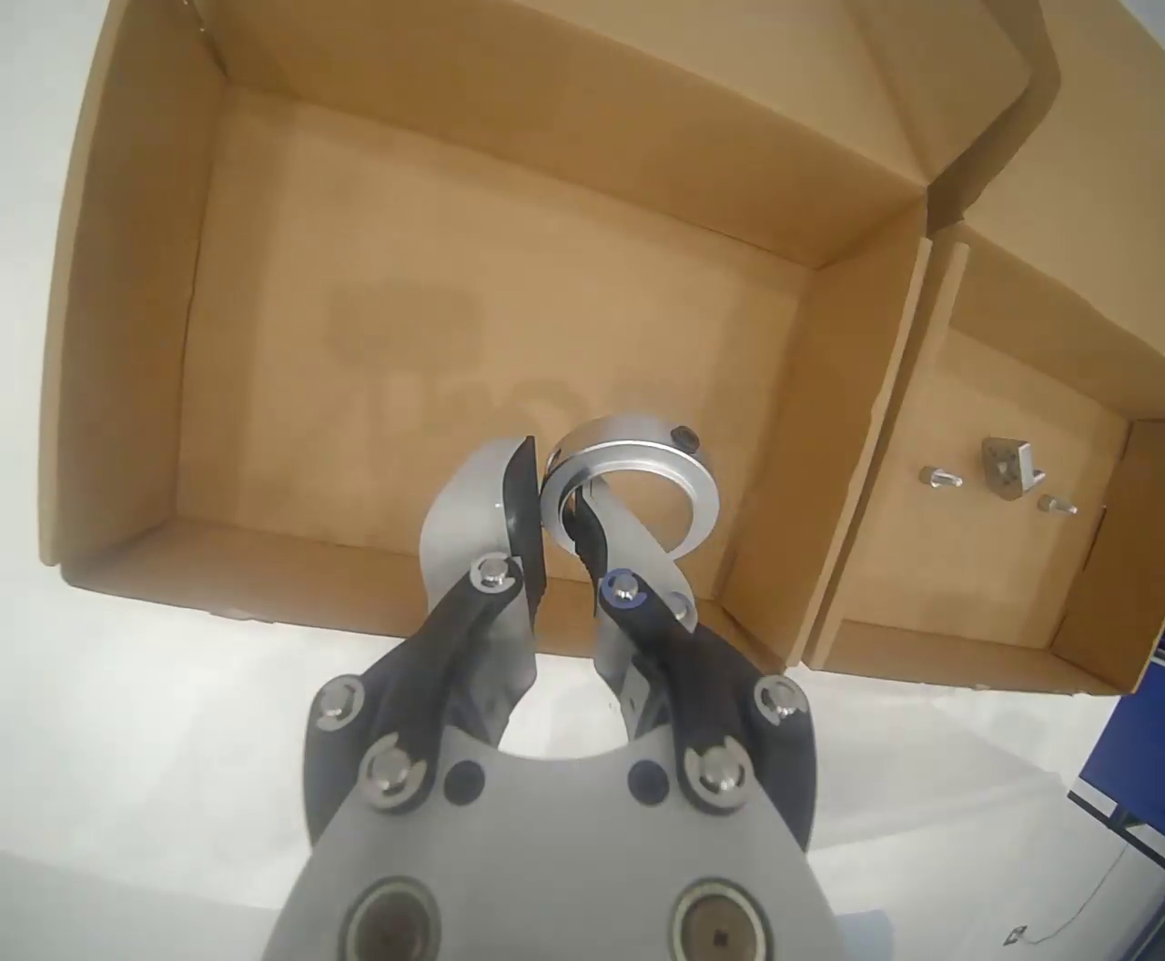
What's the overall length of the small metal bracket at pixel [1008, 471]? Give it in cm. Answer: ~4 centimeters.
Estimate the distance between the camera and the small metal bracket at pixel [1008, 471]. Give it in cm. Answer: ~28 centimeters.
